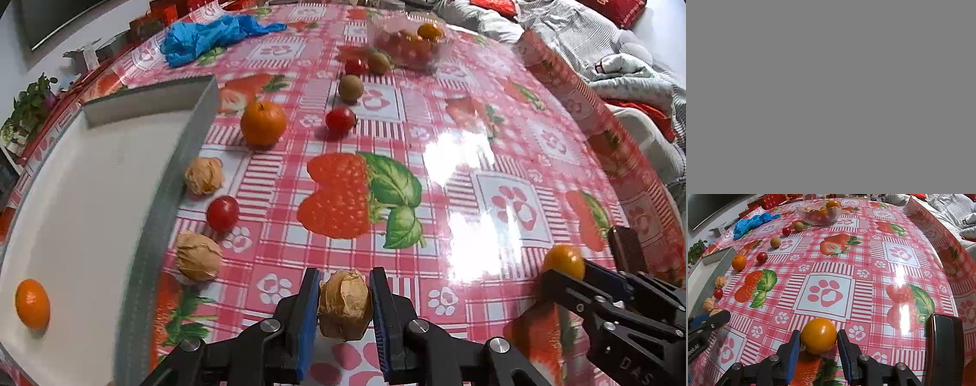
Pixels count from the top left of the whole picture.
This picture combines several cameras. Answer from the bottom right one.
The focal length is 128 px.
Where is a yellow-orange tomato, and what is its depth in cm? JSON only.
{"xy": [819, 335], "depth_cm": 10.8}
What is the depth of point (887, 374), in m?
0.06
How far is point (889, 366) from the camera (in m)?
0.07
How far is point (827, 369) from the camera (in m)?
0.12
